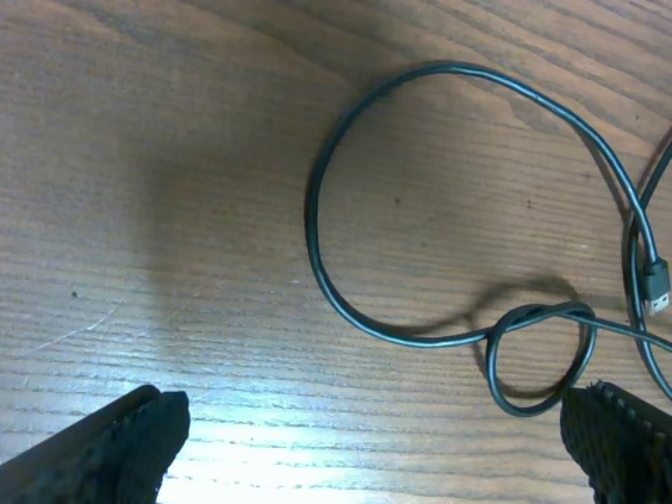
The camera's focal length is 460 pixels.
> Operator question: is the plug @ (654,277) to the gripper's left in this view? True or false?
false
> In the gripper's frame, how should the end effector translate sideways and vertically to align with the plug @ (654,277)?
right: 0.141 m, down: 0.039 m
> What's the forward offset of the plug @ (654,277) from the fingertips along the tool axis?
0.128 m
